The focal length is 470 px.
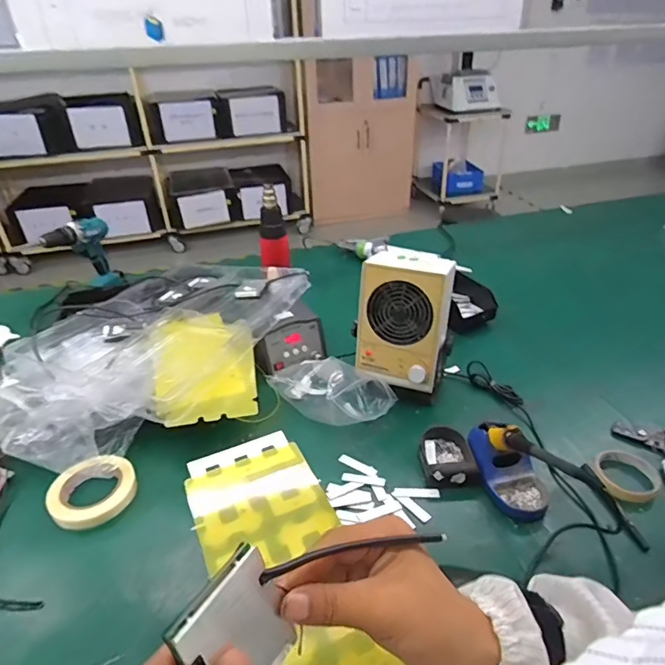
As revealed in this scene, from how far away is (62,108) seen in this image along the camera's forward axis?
227.9cm

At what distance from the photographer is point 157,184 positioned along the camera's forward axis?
268.1cm

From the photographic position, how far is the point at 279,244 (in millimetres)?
1120

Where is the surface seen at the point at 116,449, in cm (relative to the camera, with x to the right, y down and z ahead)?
(-32.4, 17.6, 70.8)

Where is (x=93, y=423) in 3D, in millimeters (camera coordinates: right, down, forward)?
(-350, 133, 689)

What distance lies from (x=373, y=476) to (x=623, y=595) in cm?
33.3

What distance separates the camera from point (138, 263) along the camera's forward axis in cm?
273.4

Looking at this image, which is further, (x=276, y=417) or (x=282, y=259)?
(x=282, y=259)

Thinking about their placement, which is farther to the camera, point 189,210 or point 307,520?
point 189,210

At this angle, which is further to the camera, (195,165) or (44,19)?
(195,165)

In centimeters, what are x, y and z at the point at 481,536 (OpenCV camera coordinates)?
(19.6, 26.9, 62.2)

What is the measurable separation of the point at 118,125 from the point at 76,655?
2.414 m

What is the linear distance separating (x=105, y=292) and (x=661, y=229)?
154.3 cm

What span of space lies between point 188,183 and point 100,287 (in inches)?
69.69

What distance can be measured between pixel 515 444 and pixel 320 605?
44.0 cm

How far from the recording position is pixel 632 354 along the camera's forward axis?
1.296 m

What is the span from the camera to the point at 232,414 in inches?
28.20

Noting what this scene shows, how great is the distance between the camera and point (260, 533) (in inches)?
18.81

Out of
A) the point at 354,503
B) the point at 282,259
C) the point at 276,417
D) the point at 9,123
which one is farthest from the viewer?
the point at 9,123

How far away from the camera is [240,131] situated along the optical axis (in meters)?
2.646

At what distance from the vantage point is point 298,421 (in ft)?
2.642

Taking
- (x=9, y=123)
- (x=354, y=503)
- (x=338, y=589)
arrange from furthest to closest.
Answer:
(x=9, y=123) → (x=354, y=503) → (x=338, y=589)

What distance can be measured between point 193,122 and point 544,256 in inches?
77.74
